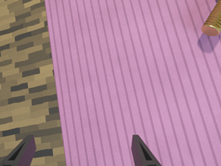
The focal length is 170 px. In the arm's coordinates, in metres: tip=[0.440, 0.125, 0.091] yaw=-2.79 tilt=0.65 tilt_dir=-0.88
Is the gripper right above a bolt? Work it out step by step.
Bolt: pixel (219, 17)
Going straight down, the gripper lands at: (104, 130)
Error right in the picture ≈ 0.133 m
Error up in the picture ≈ 0.125 m
Picture right, in the arm's axes = (cos(yaw), sin(yaw)) = (cos(-2.79), sin(-2.79)) = (-0.939, -0.344)
Picture up, in the arm's axes = (-sin(yaw), cos(yaw)) = (0.344, -0.939)
Move = error right × picture right + error up × picture up = 0.133 × (-0.939, -0.344) + 0.125 × (0.344, -0.939) = (-0.082, -0.163) m
Goal = tip + move = (0.440, 0.125) + (-0.082, -0.163) = (0.358, -0.038) m
Distance to move = √((-0.082)² + (-0.163)²) = 0.182 m
Lined up (within 0.02 m)? 0.182 ≥ 0.02, so no
